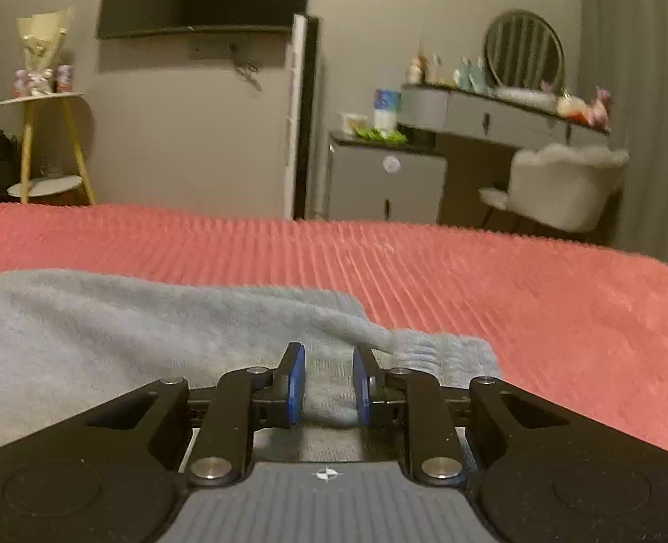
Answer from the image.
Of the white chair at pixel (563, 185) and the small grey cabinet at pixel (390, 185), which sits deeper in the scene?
small grey cabinet

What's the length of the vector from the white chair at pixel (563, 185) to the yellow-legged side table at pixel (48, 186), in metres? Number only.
2.12

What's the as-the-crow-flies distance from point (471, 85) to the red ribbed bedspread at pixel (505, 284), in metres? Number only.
1.36

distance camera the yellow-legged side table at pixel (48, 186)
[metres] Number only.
1.46

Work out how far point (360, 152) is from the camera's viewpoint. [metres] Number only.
1.27

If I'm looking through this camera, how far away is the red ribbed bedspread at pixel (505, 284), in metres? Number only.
0.36

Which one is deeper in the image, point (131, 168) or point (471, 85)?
point (131, 168)

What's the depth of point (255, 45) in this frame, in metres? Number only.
1.54

